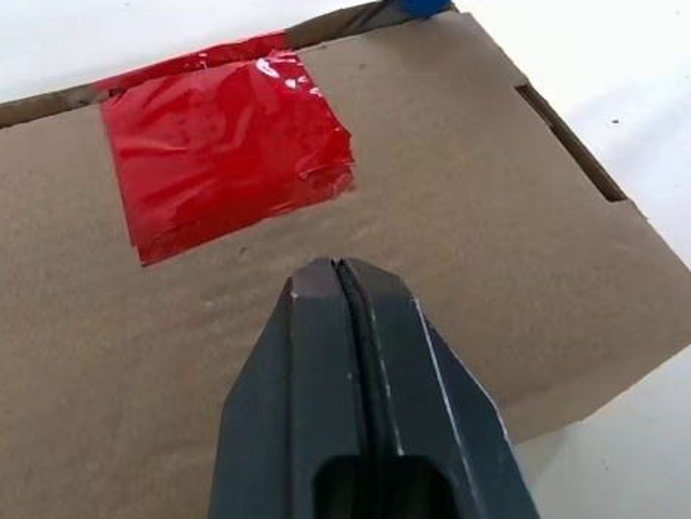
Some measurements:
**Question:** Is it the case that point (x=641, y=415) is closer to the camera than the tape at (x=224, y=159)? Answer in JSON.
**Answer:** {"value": false}

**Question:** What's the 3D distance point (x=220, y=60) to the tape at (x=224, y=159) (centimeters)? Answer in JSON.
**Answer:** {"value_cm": 3.3}

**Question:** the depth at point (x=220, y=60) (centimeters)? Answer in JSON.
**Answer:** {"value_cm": 13.7}

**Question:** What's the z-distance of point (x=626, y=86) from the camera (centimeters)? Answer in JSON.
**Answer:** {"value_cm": 21.4}

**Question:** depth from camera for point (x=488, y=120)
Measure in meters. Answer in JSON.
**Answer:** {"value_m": 0.131}

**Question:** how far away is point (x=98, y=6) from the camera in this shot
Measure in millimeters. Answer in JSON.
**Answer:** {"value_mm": 242}

